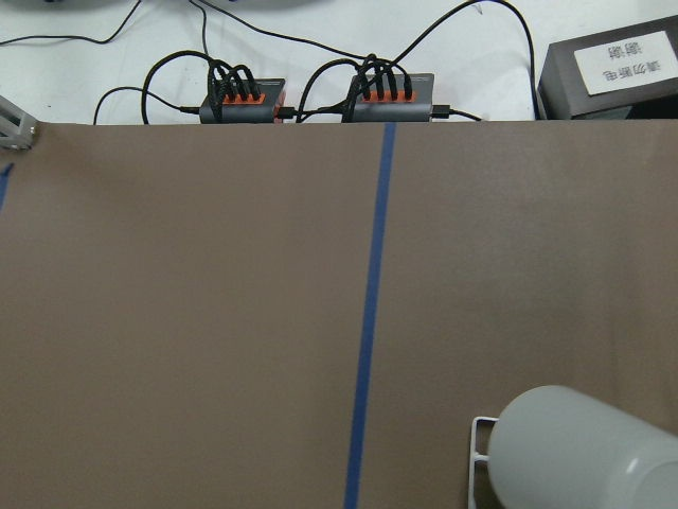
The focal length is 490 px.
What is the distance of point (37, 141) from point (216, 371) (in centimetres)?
32.2

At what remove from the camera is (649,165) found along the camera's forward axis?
0.377 meters

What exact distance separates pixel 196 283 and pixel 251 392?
10.9cm

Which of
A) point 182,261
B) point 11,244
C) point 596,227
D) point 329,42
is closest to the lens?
point 596,227

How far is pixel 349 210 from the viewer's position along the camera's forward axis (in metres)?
0.421

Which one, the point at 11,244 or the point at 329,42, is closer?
the point at 11,244

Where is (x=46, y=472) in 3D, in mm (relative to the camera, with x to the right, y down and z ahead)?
(-249, 186, 412)

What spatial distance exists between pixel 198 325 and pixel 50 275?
168 millimetres

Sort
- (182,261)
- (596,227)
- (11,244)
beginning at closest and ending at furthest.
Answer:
(596,227)
(182,261)
(11,244)

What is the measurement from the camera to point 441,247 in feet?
1.294

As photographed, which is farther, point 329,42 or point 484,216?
point 329,42

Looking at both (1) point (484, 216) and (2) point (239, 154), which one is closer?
(1) point (484, 216)

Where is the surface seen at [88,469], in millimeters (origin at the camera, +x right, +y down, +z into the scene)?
(-209, 179, 405)

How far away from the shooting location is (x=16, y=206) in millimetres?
501

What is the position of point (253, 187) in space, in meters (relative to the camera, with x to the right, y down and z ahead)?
(-0.079, -0.060, 0.448)

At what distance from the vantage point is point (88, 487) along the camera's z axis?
0.401 metres

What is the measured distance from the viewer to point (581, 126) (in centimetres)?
39.7

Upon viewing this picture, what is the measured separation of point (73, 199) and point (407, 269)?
33.9 centimetres

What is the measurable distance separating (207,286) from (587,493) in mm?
325

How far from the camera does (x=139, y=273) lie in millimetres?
448

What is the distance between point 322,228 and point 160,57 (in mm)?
408

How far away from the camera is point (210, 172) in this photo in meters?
0.462

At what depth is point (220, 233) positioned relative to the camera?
44.1 centimetres
